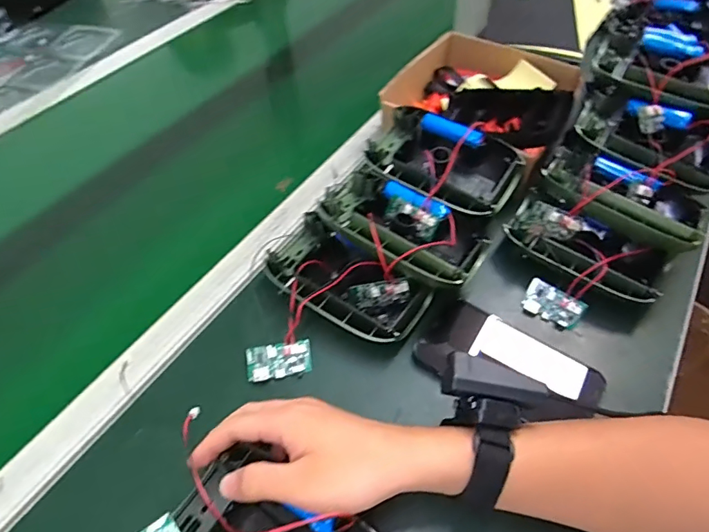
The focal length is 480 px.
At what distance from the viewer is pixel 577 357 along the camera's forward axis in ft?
1.39

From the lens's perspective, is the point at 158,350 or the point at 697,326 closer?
the point at 158,350

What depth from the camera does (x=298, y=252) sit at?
49.9cm

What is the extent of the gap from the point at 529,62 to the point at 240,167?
760 mm

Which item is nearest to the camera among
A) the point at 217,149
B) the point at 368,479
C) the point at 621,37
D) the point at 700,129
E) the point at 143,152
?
the point at 368,479

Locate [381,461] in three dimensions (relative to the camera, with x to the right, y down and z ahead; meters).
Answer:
(0.018, 0.127, 0.308)

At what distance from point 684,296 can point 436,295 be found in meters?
0.25

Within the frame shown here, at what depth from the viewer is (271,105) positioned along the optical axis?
1.14m

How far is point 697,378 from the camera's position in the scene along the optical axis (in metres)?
0.69

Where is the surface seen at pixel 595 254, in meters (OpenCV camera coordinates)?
(0.233, -0.011, 0.447)

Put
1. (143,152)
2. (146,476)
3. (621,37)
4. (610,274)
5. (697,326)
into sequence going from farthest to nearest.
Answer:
(143,152), (697,326), (621,37), (610,274), (146,476)

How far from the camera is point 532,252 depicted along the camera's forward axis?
0.47 meters

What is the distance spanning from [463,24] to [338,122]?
516 mm

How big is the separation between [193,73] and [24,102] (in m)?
0.60

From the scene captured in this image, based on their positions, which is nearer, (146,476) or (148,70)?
(146,476)

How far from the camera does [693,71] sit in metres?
0.52

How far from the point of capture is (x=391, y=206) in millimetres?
477

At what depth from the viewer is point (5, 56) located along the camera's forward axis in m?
0.80

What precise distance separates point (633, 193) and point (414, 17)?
77.1 cm

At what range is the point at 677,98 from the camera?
19.60 inches

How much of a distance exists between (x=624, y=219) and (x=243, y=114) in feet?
3.00

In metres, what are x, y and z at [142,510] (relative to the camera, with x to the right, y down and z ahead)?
(-0.162, 0.188, 0.380)

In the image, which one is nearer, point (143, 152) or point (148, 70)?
point (143, 152)
